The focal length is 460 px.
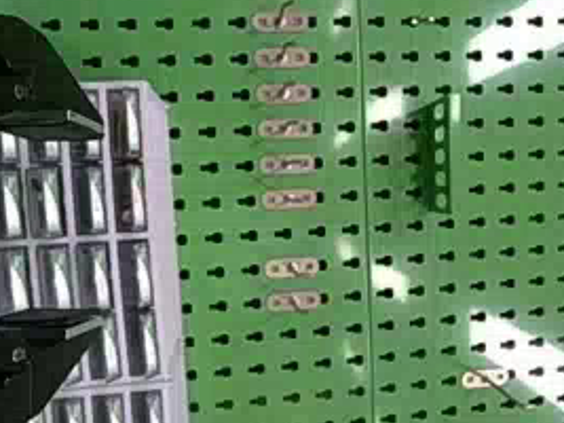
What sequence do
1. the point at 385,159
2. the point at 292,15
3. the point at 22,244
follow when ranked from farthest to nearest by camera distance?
the point at 385,159 > the point at 292,15 > the point at 22,244

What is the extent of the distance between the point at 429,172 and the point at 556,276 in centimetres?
30.1

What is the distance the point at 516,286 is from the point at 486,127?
27.6cm

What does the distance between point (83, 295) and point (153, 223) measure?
4.57 inches

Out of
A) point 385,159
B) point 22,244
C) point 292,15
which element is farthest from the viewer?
point 385,159

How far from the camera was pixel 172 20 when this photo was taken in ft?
2.375

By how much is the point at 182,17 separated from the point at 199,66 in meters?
0.077

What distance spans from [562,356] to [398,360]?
305 millimetres

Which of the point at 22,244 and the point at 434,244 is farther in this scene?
the point at 434,244

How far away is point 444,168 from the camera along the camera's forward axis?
683 millimetres

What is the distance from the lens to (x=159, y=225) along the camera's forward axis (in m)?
0.601

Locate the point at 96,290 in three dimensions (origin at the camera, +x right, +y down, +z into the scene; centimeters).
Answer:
(-21.8, 9.3, 53.7)

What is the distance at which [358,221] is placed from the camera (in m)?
0.739

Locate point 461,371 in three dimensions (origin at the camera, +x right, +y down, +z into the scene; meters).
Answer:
(0.310, 0.276, 0.768)

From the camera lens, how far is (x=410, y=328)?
2.479 feet

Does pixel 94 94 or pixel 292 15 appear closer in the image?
pixel 94 94

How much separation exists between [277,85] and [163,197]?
0.252 metres

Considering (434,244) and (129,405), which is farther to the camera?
(434,244)

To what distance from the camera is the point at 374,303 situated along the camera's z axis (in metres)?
0.748

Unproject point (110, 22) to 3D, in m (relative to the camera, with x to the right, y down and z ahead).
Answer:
(-0.256, -0.284, 0.695)

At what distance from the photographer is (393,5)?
0.730m

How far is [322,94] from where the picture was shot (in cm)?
72.5

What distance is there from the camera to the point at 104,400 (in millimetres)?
549
